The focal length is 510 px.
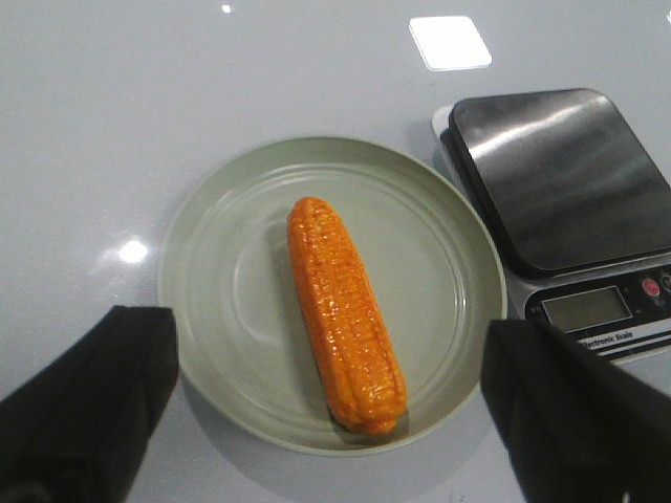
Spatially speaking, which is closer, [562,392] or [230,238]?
[562,392]

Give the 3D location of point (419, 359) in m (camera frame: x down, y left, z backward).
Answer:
(0.075, -0.047, -0.293)

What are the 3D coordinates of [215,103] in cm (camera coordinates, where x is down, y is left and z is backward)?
(-9.1, 8.8, -37.6)

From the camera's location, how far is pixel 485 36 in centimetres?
46.6

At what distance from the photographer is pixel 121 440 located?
3.04 inches

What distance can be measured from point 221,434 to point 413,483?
10.2cm

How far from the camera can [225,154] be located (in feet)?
1.158

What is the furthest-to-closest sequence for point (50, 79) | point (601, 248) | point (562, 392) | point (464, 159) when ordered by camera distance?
point (50, 79)
point (464, 159)
point (601, 248)
point (562, 392)

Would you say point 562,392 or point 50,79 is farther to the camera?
point 50,79

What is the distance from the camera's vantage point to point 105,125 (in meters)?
0.351

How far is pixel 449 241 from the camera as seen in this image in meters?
0.331

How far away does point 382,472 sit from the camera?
26.8 centimetres

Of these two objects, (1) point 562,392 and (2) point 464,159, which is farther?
(2) point 464,159

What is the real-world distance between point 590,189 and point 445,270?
113 mm

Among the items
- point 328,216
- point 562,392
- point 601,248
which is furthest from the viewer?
point 601,248

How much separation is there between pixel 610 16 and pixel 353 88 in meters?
0.298

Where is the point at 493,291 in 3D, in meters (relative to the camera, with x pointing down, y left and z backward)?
(0.037, -0.092, -0.301)

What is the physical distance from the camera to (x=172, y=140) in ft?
1.157

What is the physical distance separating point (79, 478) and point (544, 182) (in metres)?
0.322

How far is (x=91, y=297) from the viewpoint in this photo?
28.9cm

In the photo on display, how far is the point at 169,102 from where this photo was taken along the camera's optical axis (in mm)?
370

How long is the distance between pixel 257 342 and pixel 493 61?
32.0 centimetres

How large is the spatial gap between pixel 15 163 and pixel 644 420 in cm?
35.9
